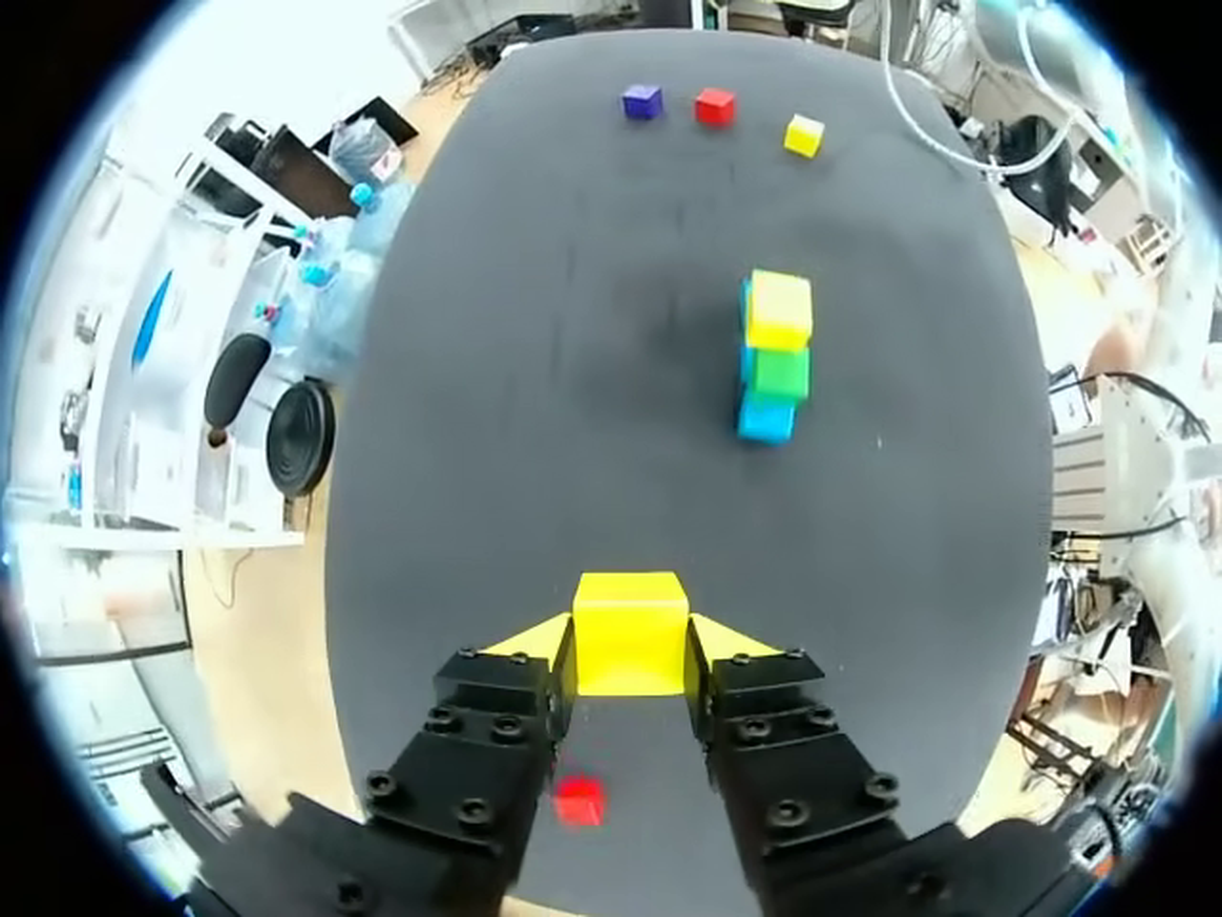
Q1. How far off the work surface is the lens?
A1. 266 mm

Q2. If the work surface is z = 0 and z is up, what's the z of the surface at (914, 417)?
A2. 0 mm

